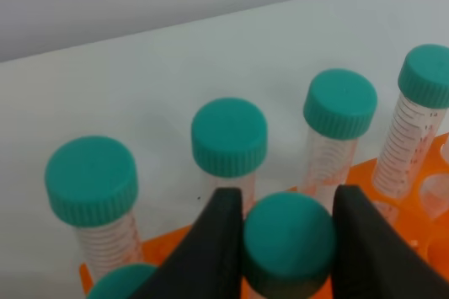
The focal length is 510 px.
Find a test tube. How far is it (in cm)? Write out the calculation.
Pixel: (288, 240)
Opposite edges: (243, 245), (334, 245)
Size in pixels = 334 − 243 = 91 px
Actual size ≈ 1.8 cm
Depth = focal length × actual size ÷ size in pixels = 510 × 1.8 ÷ 91 = 10.1 cm
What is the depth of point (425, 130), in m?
0.189
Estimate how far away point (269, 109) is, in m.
0.336
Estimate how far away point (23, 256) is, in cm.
24.8
